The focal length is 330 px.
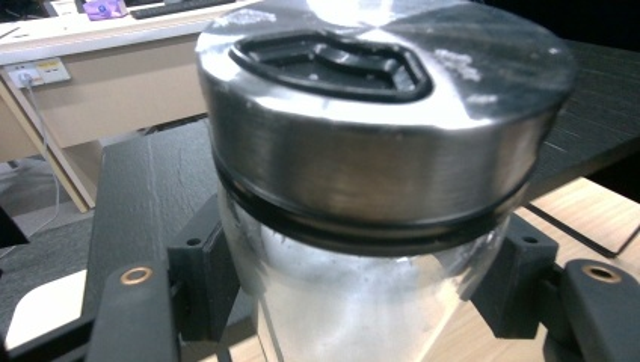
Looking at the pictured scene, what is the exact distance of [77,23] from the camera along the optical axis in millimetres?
1424

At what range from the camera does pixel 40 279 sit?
1167 mm

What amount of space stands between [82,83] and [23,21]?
20.69 inches

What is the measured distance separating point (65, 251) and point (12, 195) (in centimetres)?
76.0

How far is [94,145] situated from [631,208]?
2.072 m

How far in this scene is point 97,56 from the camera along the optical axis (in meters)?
1.331

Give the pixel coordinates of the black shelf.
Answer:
(144,181)

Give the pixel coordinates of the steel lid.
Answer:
(381, 113)

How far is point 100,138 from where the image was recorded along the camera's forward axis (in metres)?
1.488

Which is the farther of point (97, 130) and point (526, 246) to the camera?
point (97, 130)

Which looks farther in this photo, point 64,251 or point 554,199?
point 64,251

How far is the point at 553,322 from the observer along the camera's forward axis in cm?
6.6

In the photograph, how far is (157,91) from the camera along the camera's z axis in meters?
1.478

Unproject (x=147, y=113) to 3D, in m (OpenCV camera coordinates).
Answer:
(-0.801, -0.313, 1.509)

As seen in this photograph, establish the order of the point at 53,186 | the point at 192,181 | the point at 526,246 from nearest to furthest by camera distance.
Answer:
the point at 526,246
the point at 192,181
the point at 53,186

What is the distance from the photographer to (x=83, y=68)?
133.3 centimetres

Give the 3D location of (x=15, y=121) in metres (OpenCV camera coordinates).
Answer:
(-1.253, -0.247, 1.340)

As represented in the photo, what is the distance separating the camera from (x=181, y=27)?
136.6 centimetres

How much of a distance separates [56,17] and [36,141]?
649 millimetres
